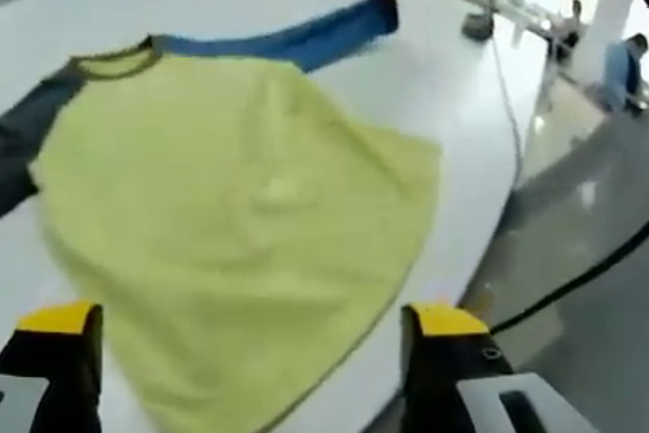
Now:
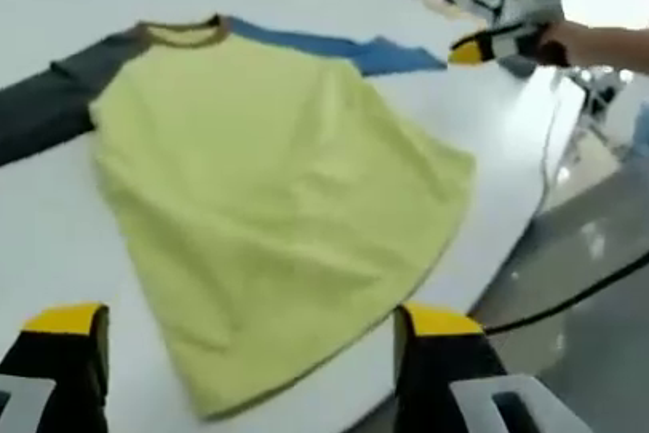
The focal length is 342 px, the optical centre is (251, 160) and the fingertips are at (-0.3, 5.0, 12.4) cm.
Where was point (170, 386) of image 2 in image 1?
out of view
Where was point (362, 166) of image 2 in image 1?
[315, 179]
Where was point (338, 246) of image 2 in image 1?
[299, 274]
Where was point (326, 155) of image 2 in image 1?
[276, 174]
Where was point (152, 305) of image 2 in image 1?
[125, 367]
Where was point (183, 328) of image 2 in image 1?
[158, 388]
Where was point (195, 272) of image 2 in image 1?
[158, 330]
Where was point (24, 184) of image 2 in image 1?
out of view
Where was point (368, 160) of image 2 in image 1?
[322, 170]
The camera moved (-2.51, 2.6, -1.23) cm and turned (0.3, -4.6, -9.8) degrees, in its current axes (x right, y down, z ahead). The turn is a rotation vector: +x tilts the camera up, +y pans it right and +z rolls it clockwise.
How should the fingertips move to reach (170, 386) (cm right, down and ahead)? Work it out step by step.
Match in image 1: out of view, so can't triangulate
Depth ~ 15.1 cm
Right of the camera ~ -4.3 cm
Down from the camera ~ 12.2 cm
Offset = (right, down, depth) - fingertips = (-4.3, 12.2, 15.1) - (-0.3, 5.0, 12.4) = (-4.0, 7.2, 2.7) cm
If I closed now, would that point be between the fingertips? no
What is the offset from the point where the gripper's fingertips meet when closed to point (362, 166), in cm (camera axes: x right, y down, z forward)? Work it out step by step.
Match in image 1: (315, 179)
Lens distortion: small
Without the rotation = (315, 179) rotated by (-0.3, 4.6, 9.8) degrees = (339, 194)
Disparity in y = 194 - 166 = 28 px
Pixels from centre = 194 - 160 = 34 px
Depth = (focal length * move down - pixels from centre * move ahead) / disparity = (342 * 2.6 - 34 * (-1.23)) / 28 = (889.2 - (-41.82)) / 28 = 931.02 / 28 = 33.3 cm
Right of the camera ~ 11.2 cm
Down from the camera ~ 0.6 cm
Offset = (right, down, depth) - fingertips = (11.2, 0.6, 33.3) - (-0.3, 5.0, 12.4) = (11.5, -4.4, 20.9) cm
If I closed now, would that point be between the fingertips? no
